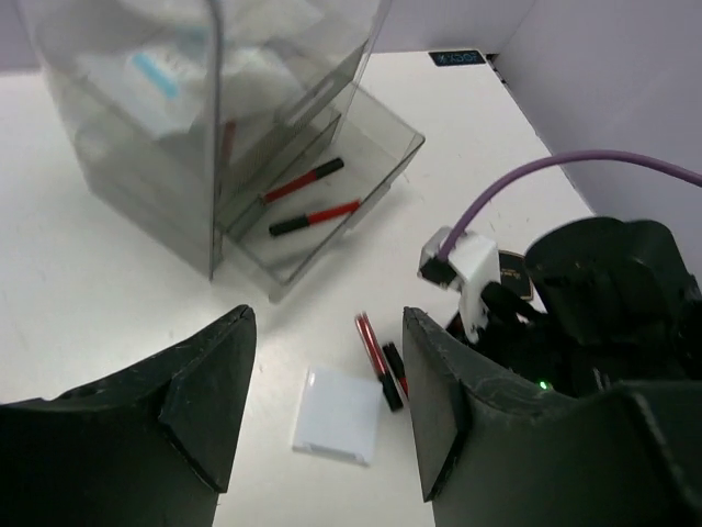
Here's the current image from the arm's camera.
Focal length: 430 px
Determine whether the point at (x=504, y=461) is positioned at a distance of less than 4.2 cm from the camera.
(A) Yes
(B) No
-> B
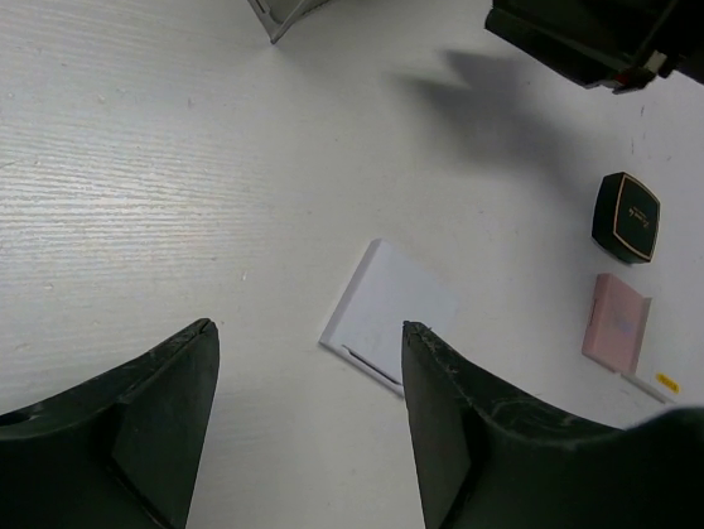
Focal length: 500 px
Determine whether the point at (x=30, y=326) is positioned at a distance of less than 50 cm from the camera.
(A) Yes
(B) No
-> A
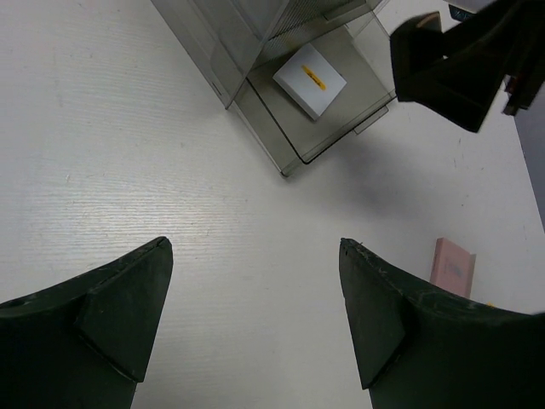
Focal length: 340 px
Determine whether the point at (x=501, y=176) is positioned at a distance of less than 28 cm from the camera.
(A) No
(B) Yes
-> A
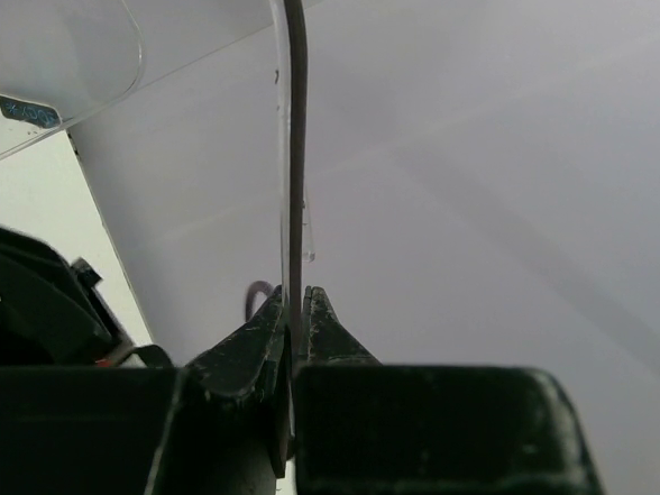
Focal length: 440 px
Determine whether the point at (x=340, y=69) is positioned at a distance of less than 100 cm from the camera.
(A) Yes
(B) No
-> A
